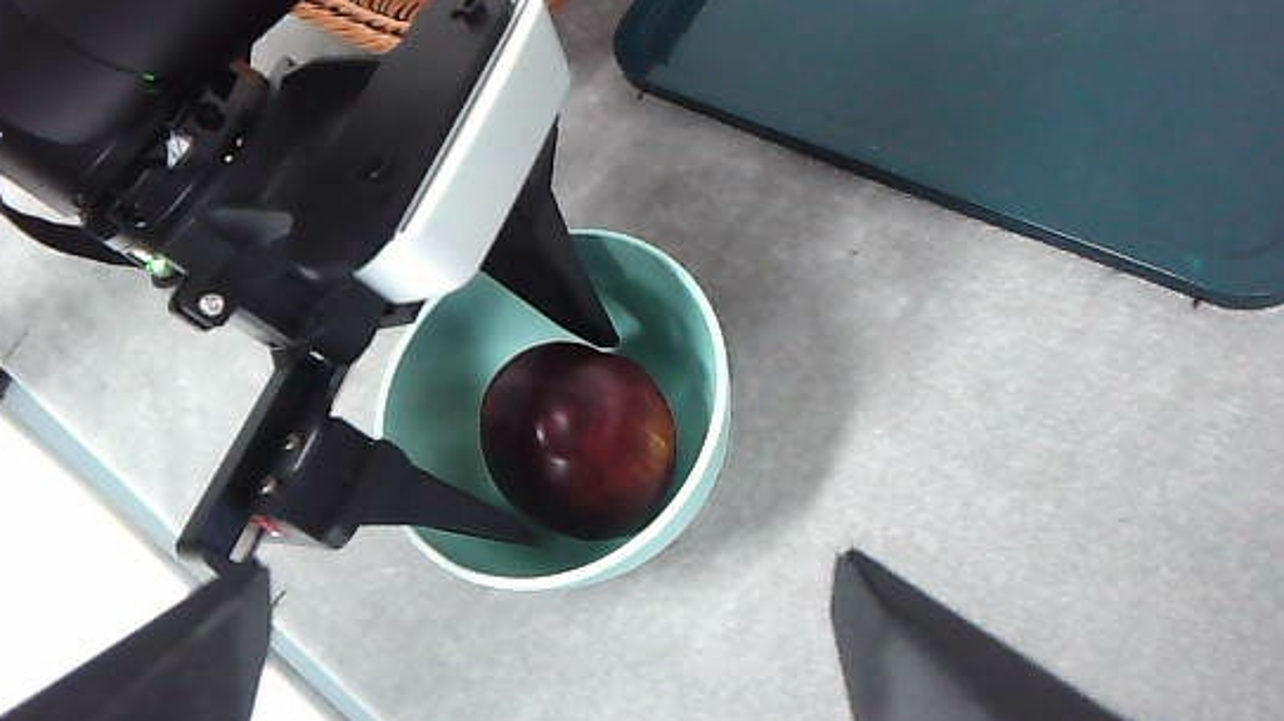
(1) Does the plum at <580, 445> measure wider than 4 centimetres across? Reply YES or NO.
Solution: YES
